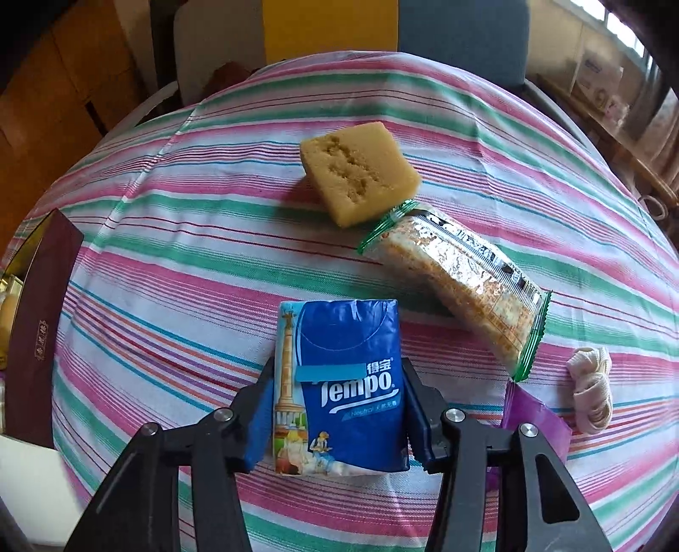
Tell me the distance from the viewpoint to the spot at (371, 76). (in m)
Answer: approx. 0.188 m
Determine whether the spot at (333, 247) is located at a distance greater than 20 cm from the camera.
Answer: no
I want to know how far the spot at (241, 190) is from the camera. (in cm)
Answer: approx. 17.5 cm
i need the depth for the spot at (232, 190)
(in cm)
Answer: approx. 17.6 cm
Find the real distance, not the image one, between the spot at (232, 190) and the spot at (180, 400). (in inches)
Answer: approx. 5.9 in
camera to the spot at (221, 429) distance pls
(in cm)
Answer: approx. 6.8 cm
